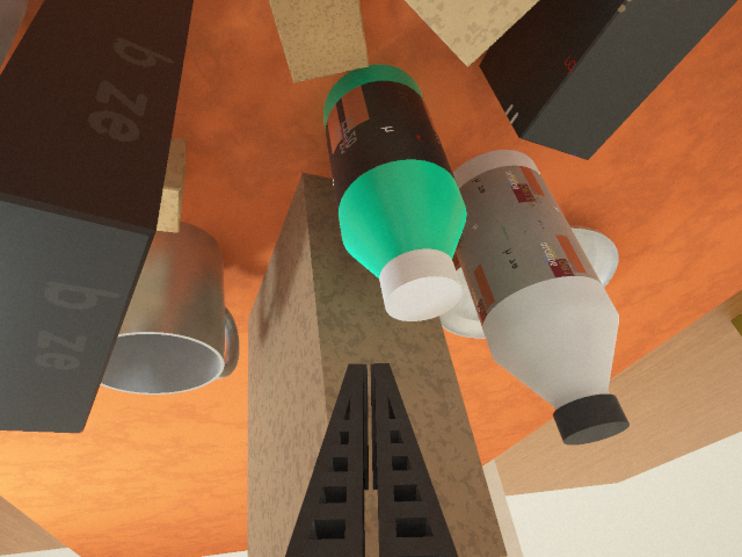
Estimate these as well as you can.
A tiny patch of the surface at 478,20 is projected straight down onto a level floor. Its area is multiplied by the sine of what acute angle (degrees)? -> 90°
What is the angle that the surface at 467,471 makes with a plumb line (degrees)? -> 0°
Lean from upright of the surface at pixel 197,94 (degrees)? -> 90°
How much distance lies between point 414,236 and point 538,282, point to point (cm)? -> 8.5 centimetres
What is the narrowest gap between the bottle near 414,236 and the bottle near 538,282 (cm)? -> 4.2 centimetres
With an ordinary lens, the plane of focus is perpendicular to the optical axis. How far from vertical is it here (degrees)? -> 36°
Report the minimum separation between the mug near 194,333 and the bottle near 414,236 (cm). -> 10.2 centimetres
